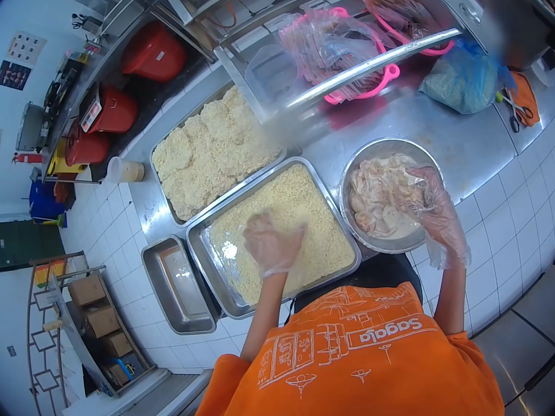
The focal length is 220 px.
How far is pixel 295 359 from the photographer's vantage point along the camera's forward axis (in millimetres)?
205

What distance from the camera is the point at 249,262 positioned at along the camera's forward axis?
0.569 meters

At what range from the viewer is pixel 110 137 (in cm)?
159.8

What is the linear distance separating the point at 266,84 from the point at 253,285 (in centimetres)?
51.9

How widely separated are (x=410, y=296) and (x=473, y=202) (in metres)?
1.270

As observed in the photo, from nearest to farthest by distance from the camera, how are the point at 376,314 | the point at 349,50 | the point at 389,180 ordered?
the point at 376,314
the point at 349,50
the point at 389,180

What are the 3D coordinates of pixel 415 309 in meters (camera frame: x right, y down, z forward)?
(0.177, 0.133, 0.227)

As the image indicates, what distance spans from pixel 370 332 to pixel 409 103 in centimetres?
54.3

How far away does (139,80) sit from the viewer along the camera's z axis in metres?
1.505

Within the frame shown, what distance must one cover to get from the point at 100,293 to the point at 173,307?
211.7cm

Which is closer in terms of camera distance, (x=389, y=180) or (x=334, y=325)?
(x=334, y=325)

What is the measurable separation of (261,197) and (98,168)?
252.0 cm

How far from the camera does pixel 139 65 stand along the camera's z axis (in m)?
1.142

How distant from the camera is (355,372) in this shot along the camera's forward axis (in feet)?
0.566

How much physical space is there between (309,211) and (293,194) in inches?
2.32

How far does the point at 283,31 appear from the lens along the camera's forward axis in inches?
16.25

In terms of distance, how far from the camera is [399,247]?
40.6cm

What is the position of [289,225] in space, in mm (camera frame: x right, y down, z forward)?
(28, 39, 502)

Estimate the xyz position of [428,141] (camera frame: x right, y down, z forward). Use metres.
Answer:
(0.365, -0.158, 0.430)

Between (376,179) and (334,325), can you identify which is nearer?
(334,325)

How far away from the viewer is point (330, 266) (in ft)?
1.611

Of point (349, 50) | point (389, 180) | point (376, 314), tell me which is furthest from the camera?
point (389, 180)
